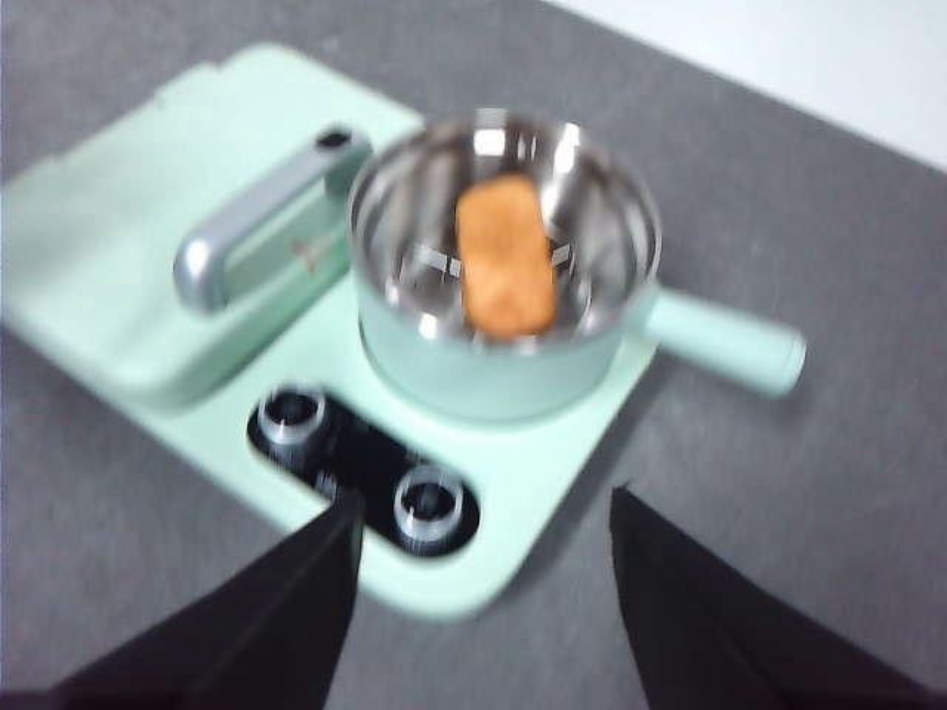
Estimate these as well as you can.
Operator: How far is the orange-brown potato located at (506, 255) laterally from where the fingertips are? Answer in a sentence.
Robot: The lateral offset of the orange-brown potato located at (506, 255) from the gripper fingertips is 1.0 cm right.
